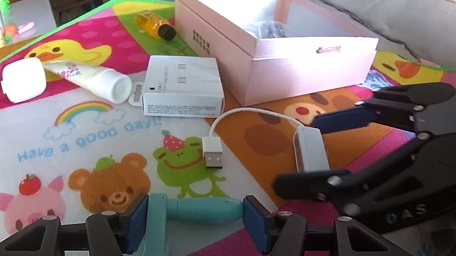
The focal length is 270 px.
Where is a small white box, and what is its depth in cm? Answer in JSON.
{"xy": [181, 86], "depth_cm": 22.6}
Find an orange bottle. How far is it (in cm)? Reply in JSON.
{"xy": [151, 22], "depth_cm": 34.8}
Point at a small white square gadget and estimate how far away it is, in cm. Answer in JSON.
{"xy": [24, 76], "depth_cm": 22.1}
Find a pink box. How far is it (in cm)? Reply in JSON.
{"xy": [330, 52], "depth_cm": 24.4}
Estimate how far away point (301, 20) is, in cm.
38.2
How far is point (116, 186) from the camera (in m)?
0.175
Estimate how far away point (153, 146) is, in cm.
20.6
